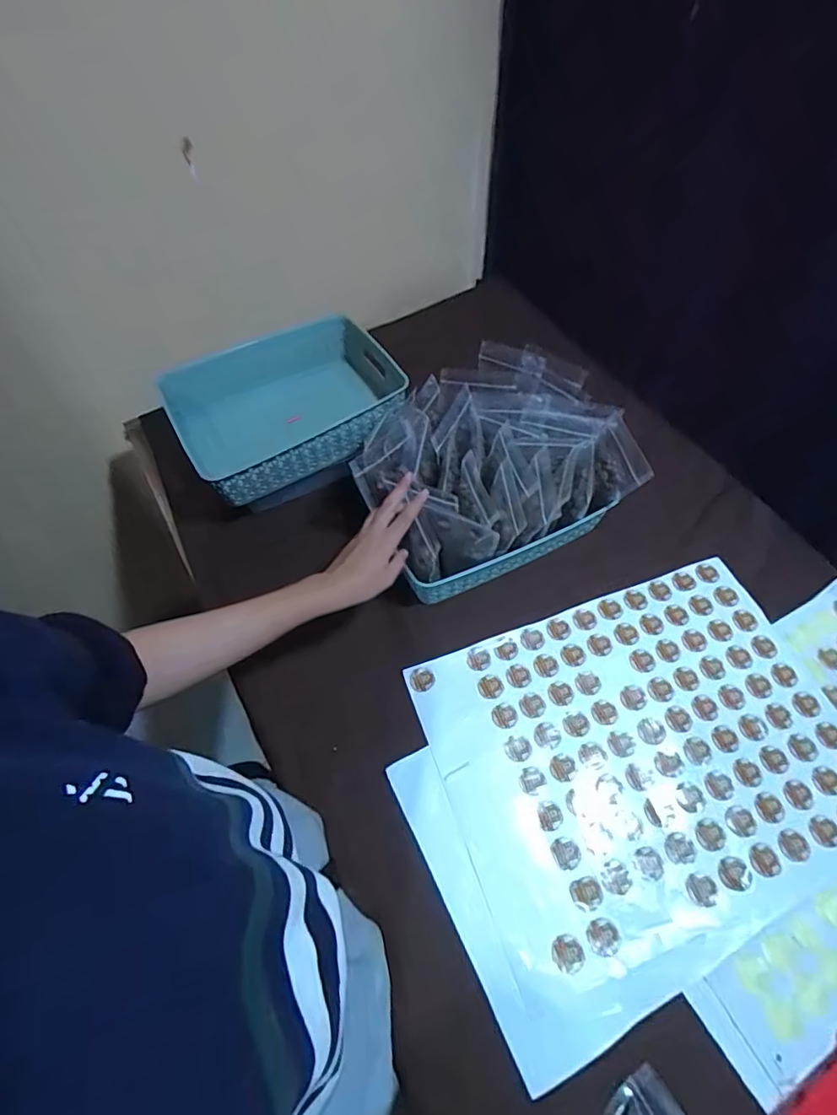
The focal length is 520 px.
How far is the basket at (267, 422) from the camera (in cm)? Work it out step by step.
Edges: (184, 449), (391, 355)
Physical size ≈ 34.3 cm
Size in the image = sqrt((391 - 184)^2 + (449 - 355)^2) = 227 px
Depth = focal length * physical size / size in the image = 520 * 34.3 / 227 = 78.6 cm
